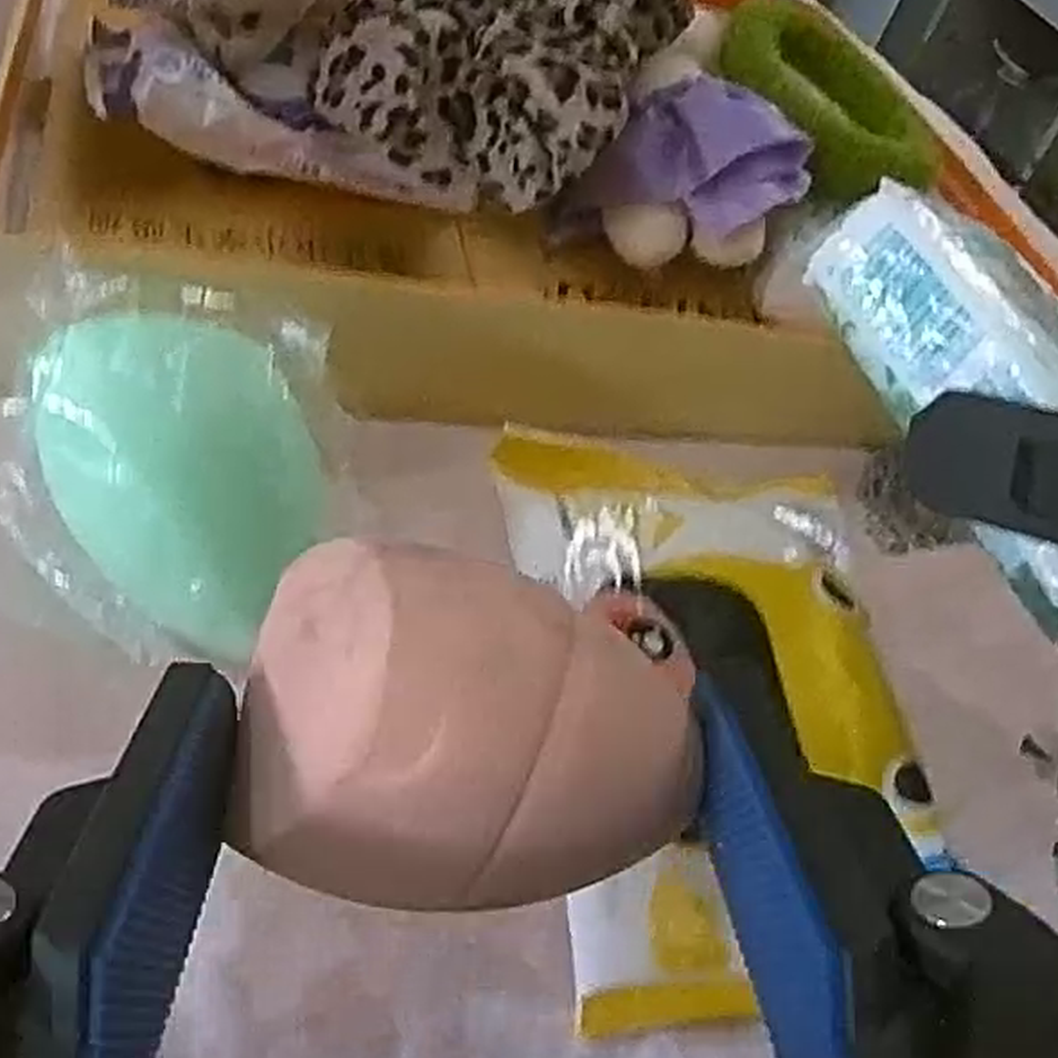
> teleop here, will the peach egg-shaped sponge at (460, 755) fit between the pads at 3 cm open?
no
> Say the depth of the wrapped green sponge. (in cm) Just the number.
14.9
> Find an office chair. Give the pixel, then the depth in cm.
no office chair visible
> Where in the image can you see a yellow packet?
(737, 566)
